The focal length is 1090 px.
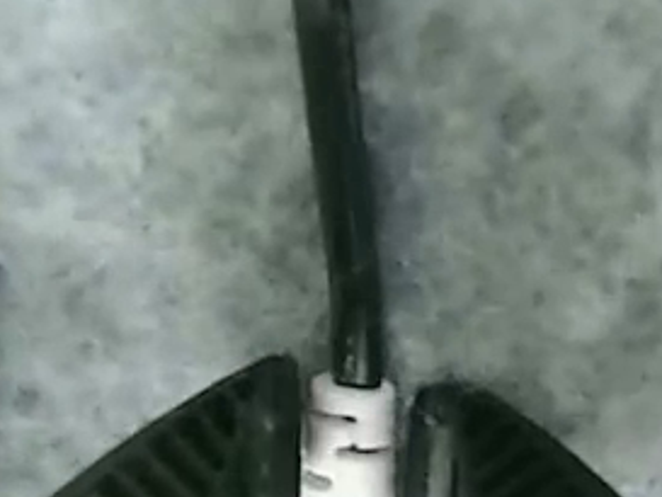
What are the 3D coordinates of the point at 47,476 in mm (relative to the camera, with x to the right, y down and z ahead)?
(-33, 26, 130)

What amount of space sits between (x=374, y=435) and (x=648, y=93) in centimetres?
4.4

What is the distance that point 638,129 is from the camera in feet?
0.337

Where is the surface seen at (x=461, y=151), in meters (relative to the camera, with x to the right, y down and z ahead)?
(0.013, -0.010, 0.107)

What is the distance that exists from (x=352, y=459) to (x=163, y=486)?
0.021 m

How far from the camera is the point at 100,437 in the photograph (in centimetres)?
12.7

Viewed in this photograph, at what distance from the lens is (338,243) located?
0.110 metres

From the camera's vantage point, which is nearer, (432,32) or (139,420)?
(432,32)

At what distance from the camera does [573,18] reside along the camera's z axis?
10.0 centimetres

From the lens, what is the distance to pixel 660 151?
0.338 feet

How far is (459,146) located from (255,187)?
0.070 feet

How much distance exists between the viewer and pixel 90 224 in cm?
11.7

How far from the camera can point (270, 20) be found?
0.105 meters

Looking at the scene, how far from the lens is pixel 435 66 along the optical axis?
0.104 m

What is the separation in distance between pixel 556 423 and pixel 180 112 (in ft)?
0.167

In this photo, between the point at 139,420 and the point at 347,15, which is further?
the point at 139,420

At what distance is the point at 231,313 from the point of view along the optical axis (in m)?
0.118

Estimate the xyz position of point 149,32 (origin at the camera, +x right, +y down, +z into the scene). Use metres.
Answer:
(-0.018, -0.021, 0.108)

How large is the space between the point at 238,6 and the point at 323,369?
0.039 metres

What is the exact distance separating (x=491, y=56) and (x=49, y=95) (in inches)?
1.76
